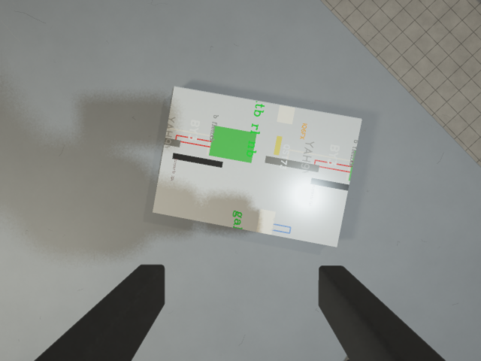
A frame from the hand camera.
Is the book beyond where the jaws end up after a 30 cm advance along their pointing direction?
No
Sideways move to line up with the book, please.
1.5 cm to the right
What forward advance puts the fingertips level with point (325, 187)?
13.8 cm
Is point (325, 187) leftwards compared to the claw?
No
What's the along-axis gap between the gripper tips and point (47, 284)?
16.2 cm
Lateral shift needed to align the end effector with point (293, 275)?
5.6 cm to the right
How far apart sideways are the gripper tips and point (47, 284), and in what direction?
21.6 cm to the left
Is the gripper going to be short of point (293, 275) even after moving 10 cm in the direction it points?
Yes
